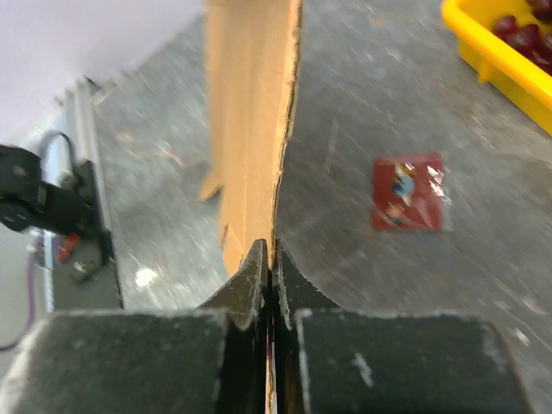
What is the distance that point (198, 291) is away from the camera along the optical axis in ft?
1.223

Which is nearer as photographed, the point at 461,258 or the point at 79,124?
the point at 461,258

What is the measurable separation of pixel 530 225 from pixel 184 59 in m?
0.501

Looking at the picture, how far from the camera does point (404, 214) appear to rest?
301 millimetres

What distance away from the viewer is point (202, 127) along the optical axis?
1.507ft

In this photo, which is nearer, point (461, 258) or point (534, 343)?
point (534, 343)

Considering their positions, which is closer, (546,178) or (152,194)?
(546,178)

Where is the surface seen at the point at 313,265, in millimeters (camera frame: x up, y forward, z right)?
(-56, 325, 38)

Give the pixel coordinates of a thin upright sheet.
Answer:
(246, 128)

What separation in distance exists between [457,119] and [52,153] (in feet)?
2.123

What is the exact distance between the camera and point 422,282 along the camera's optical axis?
0.279 m

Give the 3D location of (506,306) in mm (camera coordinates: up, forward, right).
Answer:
(-74, 249, 173)

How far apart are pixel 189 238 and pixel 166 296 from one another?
0.234 ft

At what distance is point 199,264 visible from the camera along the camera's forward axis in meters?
0.384

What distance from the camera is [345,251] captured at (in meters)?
0.316

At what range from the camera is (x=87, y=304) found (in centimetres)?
43.5

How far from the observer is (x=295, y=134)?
1.270 ft

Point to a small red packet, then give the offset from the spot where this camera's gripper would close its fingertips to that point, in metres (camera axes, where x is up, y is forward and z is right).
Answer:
(408,191), offset (0.032, 0.153, 0.122)

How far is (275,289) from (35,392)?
69 mm
